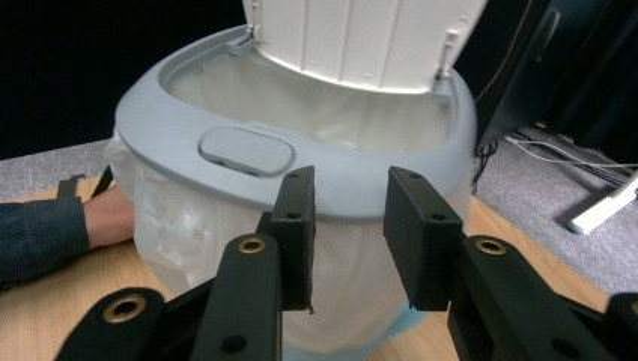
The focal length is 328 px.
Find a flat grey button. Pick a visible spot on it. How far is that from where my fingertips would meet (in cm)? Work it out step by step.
Where the fingertips would meet: at (344, 199), depth: about 11.2 cm
Flat grey button: at (244, 151), depth: about 13.6 cm
Ahead = object depth - fingertip depth = 13.6 - 11.2 = 2.4 cm
Right of the fingertips: about -3.9 cm
Down from the fingertips: about -1.9 cm
Total distance = sqrt(ahead^2 + right^2 + down^2) = sqrt(2.4^2 + (-3.9)^2 + (-1.9)^2) = 5.0 cm
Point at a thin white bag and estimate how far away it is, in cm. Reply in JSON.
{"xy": [227, 226], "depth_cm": 14.2}
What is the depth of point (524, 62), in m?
1.343
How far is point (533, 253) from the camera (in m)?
0.438
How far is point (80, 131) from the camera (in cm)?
117.4
